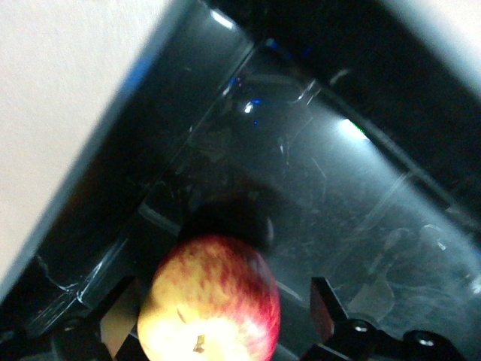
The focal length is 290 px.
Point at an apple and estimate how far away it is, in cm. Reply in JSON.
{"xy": [210, 301], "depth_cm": 12.4}
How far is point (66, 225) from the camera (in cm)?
13.9
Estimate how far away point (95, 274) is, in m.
0.20
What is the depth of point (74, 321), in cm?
10.5
